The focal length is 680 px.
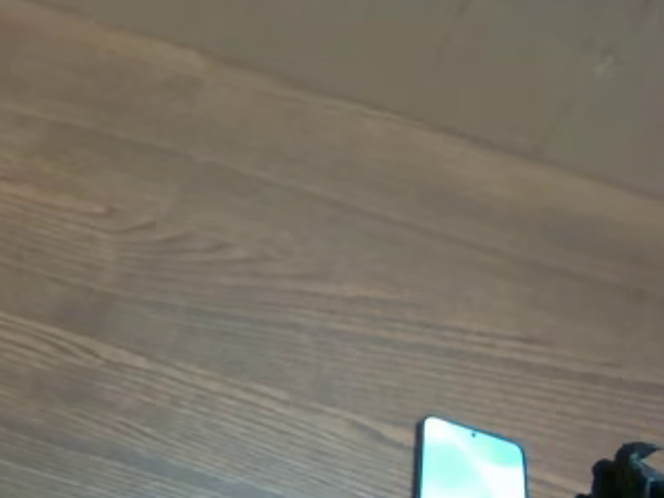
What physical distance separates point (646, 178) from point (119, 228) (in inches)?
22.20

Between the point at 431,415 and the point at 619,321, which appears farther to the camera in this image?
the point at 619,321

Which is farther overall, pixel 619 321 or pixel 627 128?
pixel 627 128

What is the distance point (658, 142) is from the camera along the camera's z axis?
0.746m

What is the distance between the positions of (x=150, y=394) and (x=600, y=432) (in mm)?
337

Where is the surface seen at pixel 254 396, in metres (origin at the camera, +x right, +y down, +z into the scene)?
(-0.053, 0.099, 0.450)

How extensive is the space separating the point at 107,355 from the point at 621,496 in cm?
38.6

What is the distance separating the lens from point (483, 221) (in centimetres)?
66.2

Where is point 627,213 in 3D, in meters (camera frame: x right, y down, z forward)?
(0.297, -0.036, 0.748)

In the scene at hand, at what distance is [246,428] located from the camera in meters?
0.432

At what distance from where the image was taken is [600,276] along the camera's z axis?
2.178 feet

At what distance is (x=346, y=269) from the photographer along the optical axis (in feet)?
1.835

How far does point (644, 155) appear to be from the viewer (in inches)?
29.78

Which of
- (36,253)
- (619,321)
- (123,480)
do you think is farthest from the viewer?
(619,321)

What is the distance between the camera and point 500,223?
668 millimetres

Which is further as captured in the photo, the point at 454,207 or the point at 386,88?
the point at 386,88

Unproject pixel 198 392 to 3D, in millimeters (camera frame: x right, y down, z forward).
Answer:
(-89, 95, 437)

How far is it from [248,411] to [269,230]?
170mm

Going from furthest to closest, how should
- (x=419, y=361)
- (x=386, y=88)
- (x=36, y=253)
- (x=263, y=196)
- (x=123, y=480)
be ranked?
(x=386, y=88)
(x=263, y=196)
(x=419, y=361)
(x=36, y=253)
(x=123, y=480)

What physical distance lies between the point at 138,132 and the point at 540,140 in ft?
1.376

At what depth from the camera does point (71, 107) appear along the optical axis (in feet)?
1.889

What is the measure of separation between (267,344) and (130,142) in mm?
224

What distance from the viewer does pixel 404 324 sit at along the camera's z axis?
0.543 m
